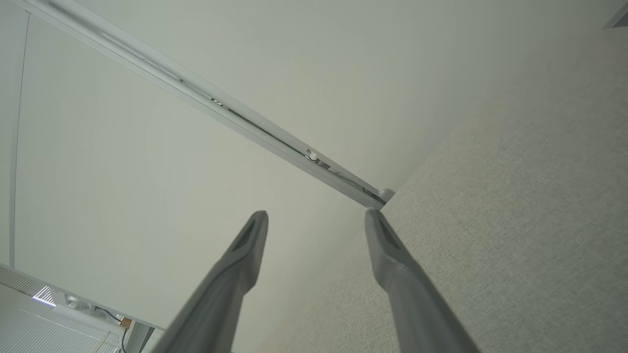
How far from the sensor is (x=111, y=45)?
565 millimetres

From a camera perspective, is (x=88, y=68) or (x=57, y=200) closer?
(x=88, y=68)

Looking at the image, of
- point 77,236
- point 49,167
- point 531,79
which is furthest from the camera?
point 77,236

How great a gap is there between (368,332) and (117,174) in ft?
2.740

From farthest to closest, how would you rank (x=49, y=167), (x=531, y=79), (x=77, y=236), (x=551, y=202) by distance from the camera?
(x=77, y=236), (x=49, y=167), (x=531, y=79), (x=551, y=202)

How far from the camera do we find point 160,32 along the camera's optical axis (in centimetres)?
57.1

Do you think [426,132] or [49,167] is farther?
[49,167]

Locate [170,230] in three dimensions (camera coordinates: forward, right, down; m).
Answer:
(0.821, -0.489, 0.121)

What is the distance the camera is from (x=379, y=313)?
0.302 m

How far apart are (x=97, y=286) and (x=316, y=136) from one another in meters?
1.061

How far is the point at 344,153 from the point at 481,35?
42.7 cm

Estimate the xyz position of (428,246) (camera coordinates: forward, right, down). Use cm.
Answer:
(29.3, 14.1, 6.3)

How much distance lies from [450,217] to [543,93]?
17.4 cm

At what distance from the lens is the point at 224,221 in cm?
80.6

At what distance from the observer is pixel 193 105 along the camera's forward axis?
0.645 metres

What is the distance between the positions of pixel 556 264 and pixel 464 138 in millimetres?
228

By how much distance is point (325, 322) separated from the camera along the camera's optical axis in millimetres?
402

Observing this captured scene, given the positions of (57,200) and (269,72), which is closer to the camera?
(269,72)

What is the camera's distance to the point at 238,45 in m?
0.585

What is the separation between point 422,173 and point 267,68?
1.524 ft

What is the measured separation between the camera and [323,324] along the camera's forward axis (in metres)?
0.404

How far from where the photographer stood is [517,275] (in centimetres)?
19.1

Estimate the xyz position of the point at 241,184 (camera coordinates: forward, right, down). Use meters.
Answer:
(0.746, -0.225, -0.034)
